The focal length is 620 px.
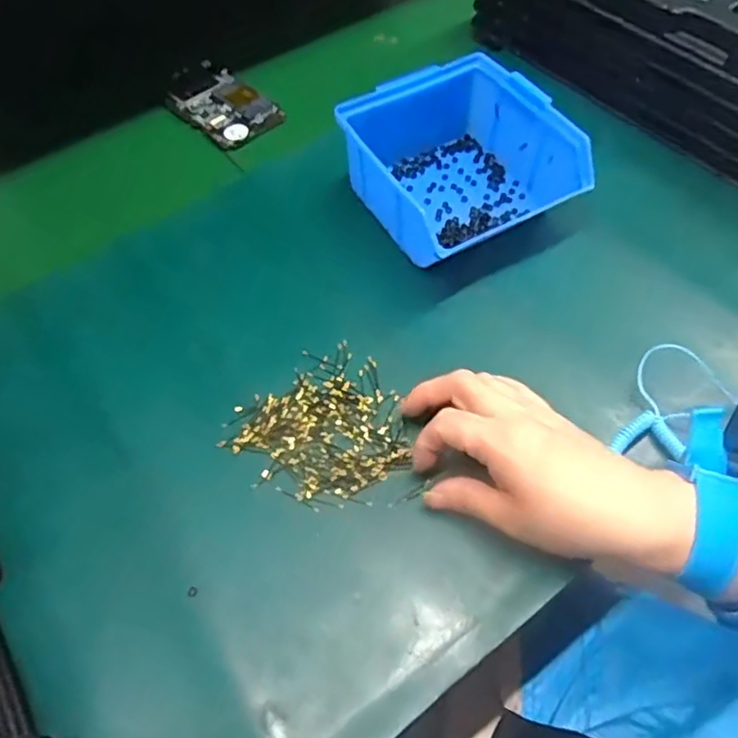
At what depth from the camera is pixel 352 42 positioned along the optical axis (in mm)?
605

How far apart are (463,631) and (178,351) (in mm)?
241

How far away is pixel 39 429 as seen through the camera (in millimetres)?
368

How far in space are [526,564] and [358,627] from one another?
0.09 metres

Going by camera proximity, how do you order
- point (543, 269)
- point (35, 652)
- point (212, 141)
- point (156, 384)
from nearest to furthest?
point (35, 652)
point (156, 384)
point (543, 269)
point (212, 141)

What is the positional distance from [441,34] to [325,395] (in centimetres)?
40.0

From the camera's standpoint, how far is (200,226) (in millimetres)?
456

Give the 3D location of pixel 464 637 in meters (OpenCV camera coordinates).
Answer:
(0.045, 0.127, 0.293)

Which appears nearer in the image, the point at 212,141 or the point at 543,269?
the point at 543,269

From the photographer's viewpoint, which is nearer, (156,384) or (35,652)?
(35,652)

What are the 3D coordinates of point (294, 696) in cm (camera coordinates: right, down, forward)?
(-3.4, 14.9, 28.3)

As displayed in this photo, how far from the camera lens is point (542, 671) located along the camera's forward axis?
0.43 meters

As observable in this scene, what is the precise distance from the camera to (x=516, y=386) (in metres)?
0.34

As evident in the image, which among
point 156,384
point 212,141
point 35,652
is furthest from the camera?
point 212,141

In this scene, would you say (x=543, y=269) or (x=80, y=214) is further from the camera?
(x=80, y=214)

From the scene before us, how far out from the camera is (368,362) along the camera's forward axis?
0.38 metres

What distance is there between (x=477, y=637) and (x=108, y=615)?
0.595 feet

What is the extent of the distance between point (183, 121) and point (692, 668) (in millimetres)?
558

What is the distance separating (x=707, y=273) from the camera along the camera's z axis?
417mm

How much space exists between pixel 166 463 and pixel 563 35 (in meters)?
0.44

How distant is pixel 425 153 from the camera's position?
1.561 feet

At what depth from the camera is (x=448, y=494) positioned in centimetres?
31.5

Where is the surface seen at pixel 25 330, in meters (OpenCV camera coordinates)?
(-0.232, -0.026, 0.421)
